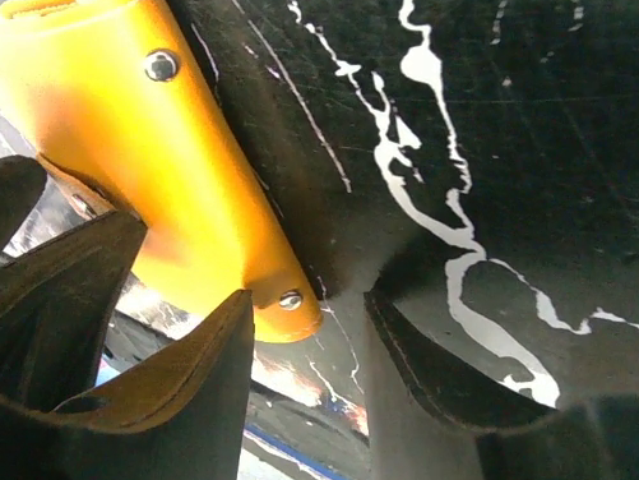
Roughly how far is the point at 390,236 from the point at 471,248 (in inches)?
0.77

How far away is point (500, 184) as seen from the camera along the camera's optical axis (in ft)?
0.32

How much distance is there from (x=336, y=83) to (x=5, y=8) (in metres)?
0.10

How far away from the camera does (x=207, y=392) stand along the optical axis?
0.282 ft

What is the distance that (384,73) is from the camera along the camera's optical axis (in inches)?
3.67

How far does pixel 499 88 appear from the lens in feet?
0.27

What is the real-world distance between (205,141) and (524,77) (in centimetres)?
7.2

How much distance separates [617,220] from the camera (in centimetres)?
8.8

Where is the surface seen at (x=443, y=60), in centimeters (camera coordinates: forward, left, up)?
(8.5, -1.9, 2.8)

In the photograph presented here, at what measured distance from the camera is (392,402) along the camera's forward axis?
0.302 ft

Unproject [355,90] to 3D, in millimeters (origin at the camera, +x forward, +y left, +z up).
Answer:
(100, -6, 27)

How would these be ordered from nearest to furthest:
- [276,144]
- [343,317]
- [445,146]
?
[445,146], [276,144], [343,317]

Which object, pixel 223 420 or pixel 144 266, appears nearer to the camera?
pixel 223 420

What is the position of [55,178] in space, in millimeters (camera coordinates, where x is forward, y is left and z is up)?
(168, 81, 19)

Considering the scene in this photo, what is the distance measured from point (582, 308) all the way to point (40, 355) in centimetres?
12.3

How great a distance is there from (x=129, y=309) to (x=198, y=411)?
0.885 feet

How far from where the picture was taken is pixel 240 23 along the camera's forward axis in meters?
0.10

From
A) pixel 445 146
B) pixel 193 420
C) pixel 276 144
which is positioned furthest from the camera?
pixel 276 144

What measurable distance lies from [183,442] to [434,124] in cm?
6.4

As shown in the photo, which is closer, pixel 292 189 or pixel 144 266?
pixel 292 189

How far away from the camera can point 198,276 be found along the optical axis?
164mm

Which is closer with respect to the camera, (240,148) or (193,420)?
(193,420)

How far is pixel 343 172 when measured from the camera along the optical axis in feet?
0.39
